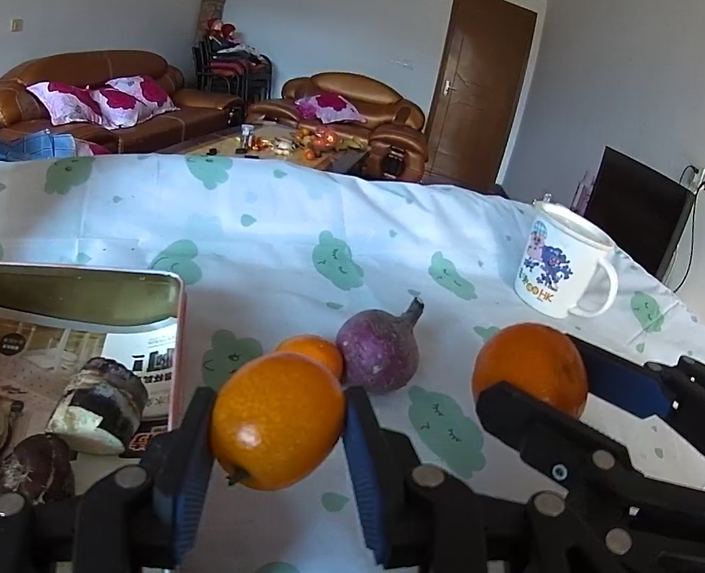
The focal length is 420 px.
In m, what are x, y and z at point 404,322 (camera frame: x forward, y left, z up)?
(0.243, -0.031, -0.021)

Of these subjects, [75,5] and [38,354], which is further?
[75,5]

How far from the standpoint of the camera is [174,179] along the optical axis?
0.336 meters

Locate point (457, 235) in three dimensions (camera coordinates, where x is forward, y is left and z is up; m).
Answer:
(0.443, -0.116, 0.055)

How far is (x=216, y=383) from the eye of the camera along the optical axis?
0.223 metres

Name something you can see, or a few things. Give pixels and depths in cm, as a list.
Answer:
- open metal tin (69, 283): 20.5 cm
- white cartoon mug (563, 264): 37.6 cm
- stem (415, 310): 24.3 cm

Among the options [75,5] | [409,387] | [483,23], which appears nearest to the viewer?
[409,387]

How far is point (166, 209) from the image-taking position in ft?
1.073

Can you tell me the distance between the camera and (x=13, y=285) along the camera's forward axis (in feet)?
0.631

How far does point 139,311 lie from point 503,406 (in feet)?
0.687

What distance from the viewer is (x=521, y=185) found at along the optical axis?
369.5 centimetres

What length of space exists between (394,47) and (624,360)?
4316 millimetres

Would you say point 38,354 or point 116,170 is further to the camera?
point 116,170

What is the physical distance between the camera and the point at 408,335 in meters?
0.240

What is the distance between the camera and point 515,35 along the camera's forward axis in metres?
3.469

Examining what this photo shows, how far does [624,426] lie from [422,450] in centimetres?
19.9

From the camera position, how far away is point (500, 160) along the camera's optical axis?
4.141 metres

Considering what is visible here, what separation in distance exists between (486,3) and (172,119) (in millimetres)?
3288
